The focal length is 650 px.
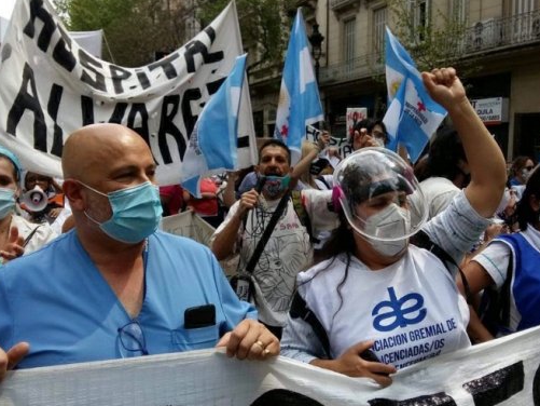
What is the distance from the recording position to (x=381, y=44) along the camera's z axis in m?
26.0

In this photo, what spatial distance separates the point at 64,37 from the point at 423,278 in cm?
316

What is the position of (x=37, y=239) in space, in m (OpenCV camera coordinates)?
(-1.09, 0.17, 3.05)

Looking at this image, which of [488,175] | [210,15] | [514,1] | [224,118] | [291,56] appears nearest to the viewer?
[488,175]

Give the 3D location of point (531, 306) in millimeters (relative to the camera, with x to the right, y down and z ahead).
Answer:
(1011, 397, 2490)

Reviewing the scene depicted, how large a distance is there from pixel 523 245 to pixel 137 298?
1575 mm

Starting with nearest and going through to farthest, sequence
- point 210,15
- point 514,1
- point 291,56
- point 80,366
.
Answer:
1. point 80,366
2. point 291,56
3. point 514,1
4. point 210,15

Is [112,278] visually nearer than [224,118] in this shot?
Yes

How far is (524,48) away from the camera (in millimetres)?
18324

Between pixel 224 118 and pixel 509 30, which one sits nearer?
pixel 224 118

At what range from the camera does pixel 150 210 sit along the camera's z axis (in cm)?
193

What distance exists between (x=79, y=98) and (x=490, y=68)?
60.3 feet

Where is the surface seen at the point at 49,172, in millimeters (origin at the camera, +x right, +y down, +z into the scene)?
(-1310, -182, 3857)

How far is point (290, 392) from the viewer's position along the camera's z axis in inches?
76.7

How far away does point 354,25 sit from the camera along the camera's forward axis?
28379 millimetres

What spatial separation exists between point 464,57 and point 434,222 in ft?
63.4

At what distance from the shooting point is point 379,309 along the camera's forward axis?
2.01 meters

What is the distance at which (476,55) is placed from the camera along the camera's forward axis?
65.4 feet

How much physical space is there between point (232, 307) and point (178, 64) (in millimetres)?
3254

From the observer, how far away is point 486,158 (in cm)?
218

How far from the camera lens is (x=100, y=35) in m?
9.83

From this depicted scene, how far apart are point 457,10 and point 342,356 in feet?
65.6

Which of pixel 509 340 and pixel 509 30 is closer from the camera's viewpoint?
pixel 509 340
